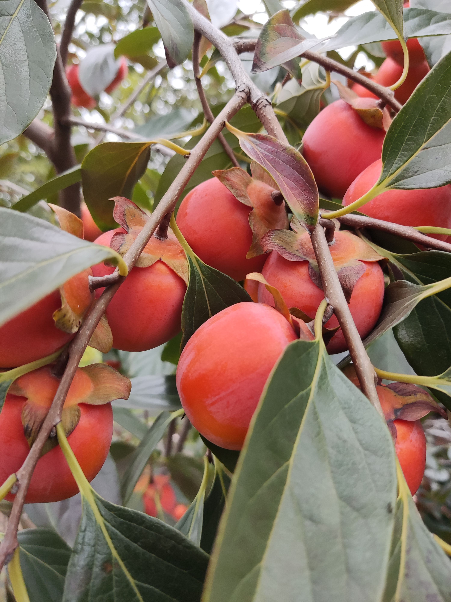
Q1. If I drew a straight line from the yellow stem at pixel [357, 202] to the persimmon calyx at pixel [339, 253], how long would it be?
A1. About 3 cm, straight-line.

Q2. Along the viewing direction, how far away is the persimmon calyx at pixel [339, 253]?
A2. 29 cm.

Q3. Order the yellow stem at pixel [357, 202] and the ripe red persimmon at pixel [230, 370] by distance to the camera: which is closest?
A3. The ripe red persimmon, it seems.

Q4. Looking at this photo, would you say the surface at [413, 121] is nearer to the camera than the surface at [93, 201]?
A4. Yes.

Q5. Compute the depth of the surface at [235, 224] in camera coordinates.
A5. That's 30 cm.

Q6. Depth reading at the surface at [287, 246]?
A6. About 29 cm.

